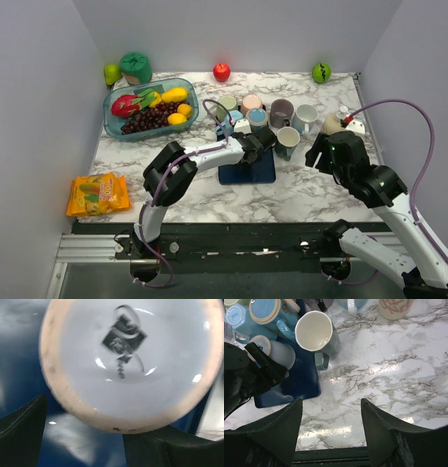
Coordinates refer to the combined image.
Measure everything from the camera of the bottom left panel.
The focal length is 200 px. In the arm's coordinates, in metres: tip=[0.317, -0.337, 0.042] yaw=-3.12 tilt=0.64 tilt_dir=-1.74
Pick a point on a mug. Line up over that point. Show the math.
Mug: at (130, 337)
Where the gripper would land: (79, 390)
Offset right in the picture ~ 0.013 m
Offset up in the picture ~ 0.051 m
Picture right, in the arm's axes = (cos(yaw), sin(yaw)) = (cos(-3.12), sin(-3.12)) = (-1.000, -0.022)
Picture up, in the arm's axes = (-sin(yaw), cos(yaw)) = (0.022, -1.000)
Move = offset right * picture right + offset up * picture up = 0.013 * (-1.000, -0.022) + 0.051 * (0.022, -1.000) = (-0.012, -0.051) m
Goal = tip + move = (0.317, -0.337) + (-0.012, -0.051) = (0.305, -0.388) m
Length of the move = sqrt((-0.012)**2 + (-0.051)**2) = 0.052 m
Lined up before moving (within 0.02 m)? 0.052 >= 0.02, so no
